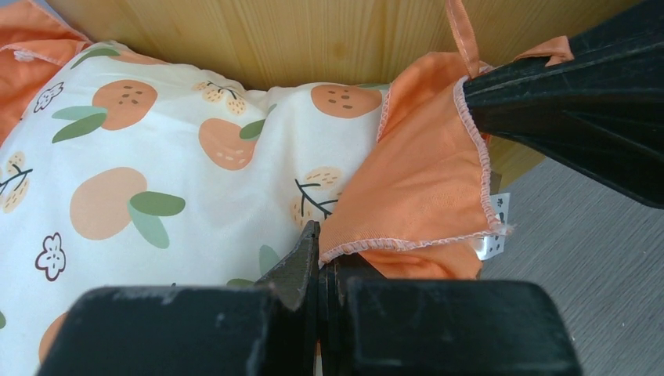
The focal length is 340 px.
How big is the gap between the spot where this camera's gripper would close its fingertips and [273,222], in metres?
0.023

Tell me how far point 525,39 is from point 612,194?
0.301 metres

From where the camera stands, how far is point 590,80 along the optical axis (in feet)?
0.304

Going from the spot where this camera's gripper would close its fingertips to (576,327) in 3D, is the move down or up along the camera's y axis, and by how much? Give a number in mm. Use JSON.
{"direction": "down", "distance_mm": 110}

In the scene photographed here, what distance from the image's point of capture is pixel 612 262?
0.327 m

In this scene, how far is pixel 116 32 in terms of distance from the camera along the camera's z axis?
10.61 inches

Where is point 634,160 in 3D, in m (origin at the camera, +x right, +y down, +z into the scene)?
(0.103, -0.010, 0.113)

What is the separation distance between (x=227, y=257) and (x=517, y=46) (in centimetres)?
15.8

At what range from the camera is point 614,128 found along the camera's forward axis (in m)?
0.101

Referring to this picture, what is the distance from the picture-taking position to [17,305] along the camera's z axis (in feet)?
0.503

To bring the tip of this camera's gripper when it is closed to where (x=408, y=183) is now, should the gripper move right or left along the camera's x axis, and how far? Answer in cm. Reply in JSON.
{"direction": "right", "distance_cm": 3.0}

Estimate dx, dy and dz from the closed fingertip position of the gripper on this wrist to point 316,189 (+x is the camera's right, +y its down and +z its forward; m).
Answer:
(-0.004, -0.018, 0.013)

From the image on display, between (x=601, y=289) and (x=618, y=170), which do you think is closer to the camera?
(x=618, y=170)

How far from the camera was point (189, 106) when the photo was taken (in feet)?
0.632

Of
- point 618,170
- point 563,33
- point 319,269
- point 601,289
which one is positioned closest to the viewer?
point 319,269

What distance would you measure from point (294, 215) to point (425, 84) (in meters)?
0.087

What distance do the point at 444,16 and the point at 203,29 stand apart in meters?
0.158

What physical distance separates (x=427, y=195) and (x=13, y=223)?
20.0 cm

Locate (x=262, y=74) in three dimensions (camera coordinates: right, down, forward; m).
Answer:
(-0.050, -0.083, 0.245)

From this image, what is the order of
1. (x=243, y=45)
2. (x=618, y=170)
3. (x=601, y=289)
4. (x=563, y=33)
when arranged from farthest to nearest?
1. (x=601, y=289)
2. (x=243, y=45)
3. (x=563, y=33)
4. (x=618, y=170)

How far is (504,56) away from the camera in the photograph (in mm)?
156

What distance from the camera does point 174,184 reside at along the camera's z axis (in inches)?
6.36

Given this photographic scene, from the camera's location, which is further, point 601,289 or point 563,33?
point 601,289

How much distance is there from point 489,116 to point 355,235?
65 millimetres

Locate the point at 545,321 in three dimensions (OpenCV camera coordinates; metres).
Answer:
(0.021, 0.013, 0.032)

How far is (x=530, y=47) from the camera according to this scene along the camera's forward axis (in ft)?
0.485

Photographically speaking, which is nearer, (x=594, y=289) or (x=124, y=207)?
(x=124, y=207)
